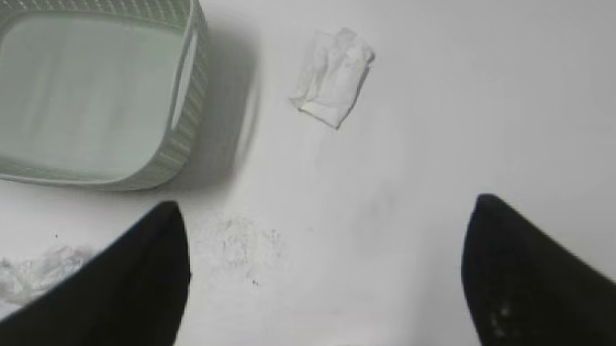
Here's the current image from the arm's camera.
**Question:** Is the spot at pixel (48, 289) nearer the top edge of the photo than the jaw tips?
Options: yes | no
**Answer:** no

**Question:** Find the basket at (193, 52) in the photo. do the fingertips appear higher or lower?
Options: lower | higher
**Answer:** lower

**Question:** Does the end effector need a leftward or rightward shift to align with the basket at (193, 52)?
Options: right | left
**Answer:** left

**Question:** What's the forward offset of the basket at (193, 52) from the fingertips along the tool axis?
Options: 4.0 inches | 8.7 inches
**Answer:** 8.7 inches

